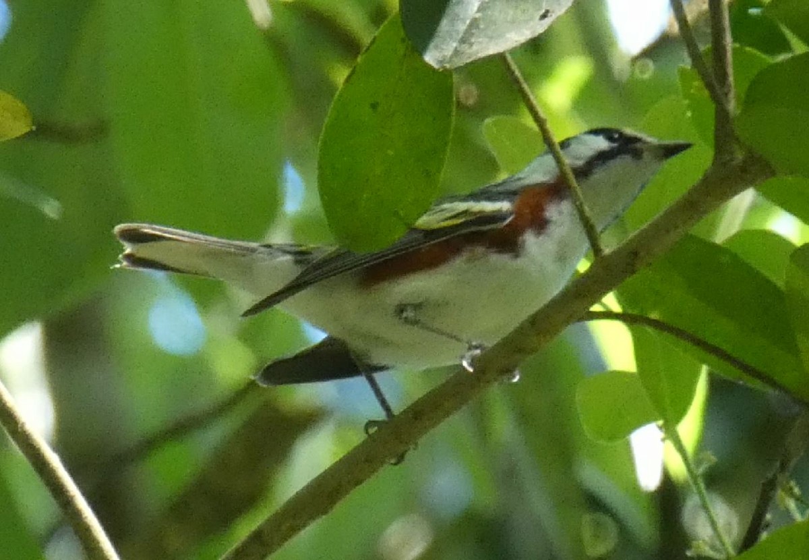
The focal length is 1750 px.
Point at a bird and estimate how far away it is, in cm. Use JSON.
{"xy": [425, 266], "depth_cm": 41.4}
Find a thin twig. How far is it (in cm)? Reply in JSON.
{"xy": [688, 340], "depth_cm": 31.0}
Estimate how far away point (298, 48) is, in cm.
43.8
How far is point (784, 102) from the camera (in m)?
0.275
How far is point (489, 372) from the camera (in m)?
0.317
